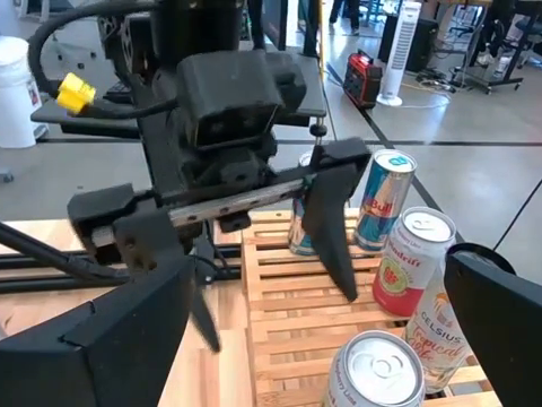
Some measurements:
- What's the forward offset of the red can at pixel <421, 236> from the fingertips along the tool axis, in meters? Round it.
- 0.23 m
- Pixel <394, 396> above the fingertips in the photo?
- No
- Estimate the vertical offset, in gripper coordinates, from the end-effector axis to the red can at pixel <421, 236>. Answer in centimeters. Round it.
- Down: 10 cm
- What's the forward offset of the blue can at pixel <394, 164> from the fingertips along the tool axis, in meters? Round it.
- 0.34 m
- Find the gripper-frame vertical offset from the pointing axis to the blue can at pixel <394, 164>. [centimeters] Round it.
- Down: 5 cm
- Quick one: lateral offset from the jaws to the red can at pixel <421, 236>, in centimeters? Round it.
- Right: 12 cm
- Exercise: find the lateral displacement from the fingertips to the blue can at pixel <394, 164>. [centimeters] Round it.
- Right: 12 cm
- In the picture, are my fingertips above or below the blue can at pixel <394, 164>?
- Below
